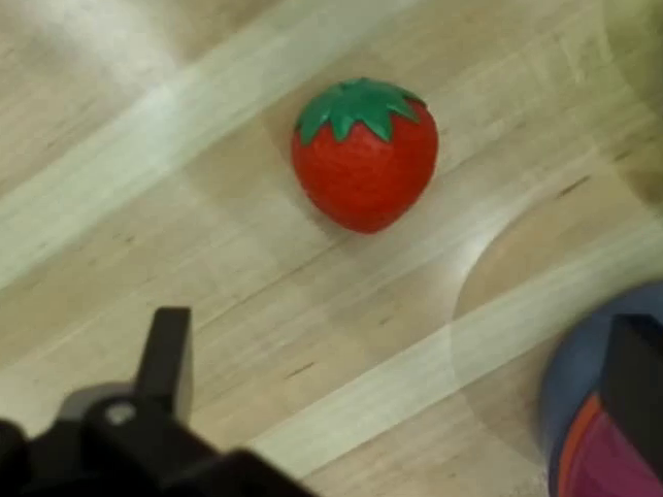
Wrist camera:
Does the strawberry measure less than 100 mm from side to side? yes
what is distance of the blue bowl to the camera 269 mm
